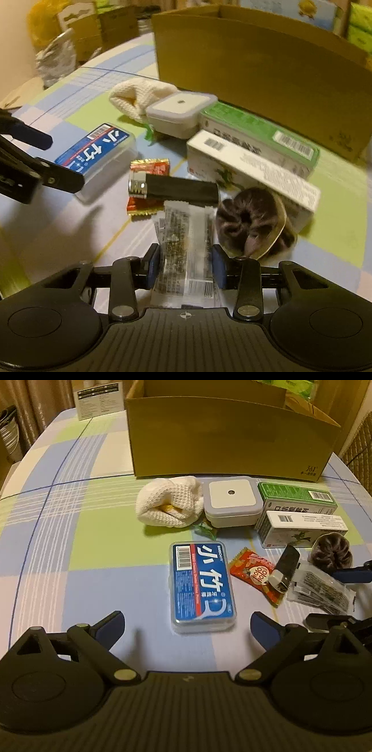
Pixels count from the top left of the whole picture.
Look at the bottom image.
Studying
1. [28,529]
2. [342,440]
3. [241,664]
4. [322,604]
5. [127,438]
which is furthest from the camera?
[342,440]

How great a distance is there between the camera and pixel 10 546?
0.228 m

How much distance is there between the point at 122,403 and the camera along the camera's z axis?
1.432ft

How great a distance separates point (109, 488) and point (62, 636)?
0.850ft

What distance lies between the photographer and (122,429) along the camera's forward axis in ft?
1.281

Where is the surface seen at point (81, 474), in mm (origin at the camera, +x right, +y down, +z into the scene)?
(-176, -153, 306)

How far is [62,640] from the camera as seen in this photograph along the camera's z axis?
0.269 feet

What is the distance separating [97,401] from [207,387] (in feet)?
0.959

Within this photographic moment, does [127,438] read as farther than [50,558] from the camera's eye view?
Yes

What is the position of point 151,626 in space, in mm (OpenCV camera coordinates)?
(-32, 57, 193)

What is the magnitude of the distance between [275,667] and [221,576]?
127 millimetres

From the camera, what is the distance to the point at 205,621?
0.169 meters

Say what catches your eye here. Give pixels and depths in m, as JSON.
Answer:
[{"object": "table", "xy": [51, 529], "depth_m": 0.247}]

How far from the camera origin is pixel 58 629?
18.2 centimetres

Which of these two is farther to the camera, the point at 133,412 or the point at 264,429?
the point at 264,429

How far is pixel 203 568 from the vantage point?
0.625 feet

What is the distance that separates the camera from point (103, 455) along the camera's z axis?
0.337 metres

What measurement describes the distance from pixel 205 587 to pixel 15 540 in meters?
0.271
